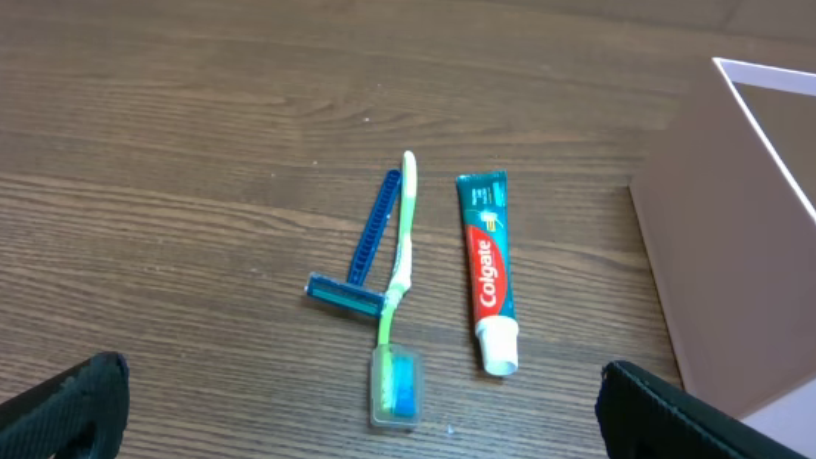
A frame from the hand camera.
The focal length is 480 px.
Operator: How far must the fingertips go to be at the box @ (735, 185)?
Robot: Something like 235 millimeters.
Operator: How far must the fingertips go to be at the toothpaste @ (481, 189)?
Robot: Something like 237 millimeters.
